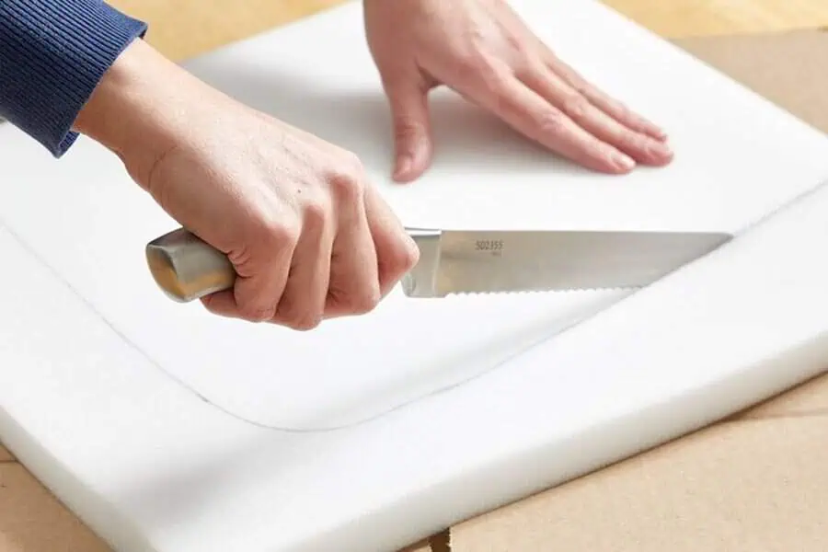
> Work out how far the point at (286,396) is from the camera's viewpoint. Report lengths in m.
Maybe 0.902 metres.
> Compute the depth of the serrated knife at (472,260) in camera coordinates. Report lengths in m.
Approximately 0.903 metres.
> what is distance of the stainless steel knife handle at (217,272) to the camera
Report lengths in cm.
Roughly 75.4 centimetres from the viewpoint.
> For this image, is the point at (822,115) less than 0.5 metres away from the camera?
nope
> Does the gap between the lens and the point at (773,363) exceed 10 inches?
yep
